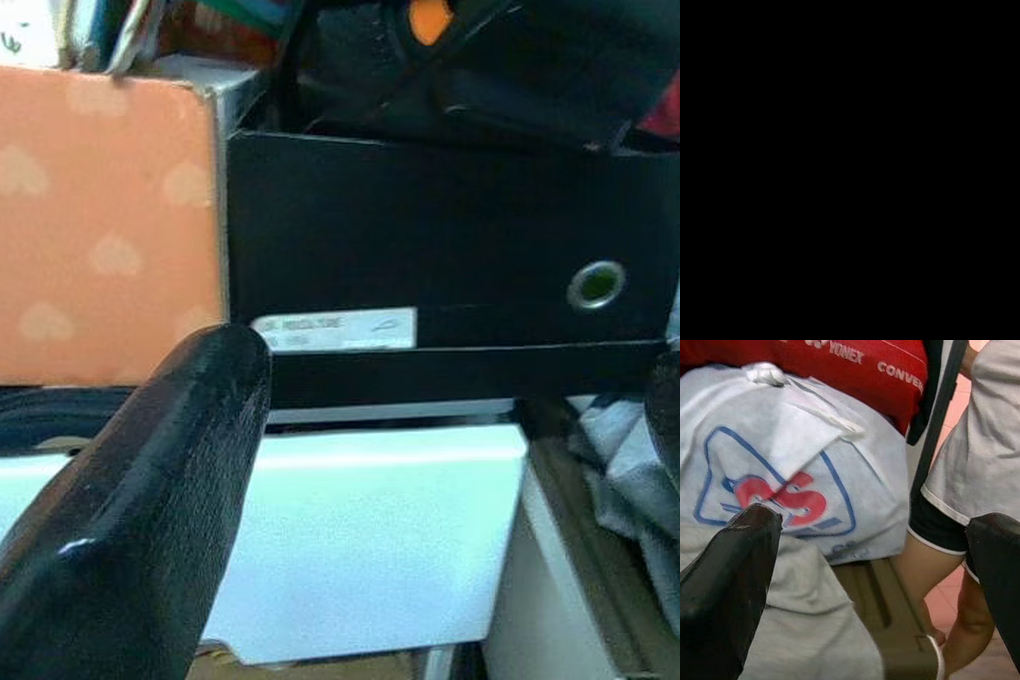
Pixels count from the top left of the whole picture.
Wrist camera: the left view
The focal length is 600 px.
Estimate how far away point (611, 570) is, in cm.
33.0
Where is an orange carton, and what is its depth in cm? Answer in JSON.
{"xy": [81, 223], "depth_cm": 23.0}
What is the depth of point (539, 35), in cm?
20.1
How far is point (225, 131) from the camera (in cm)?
23.0
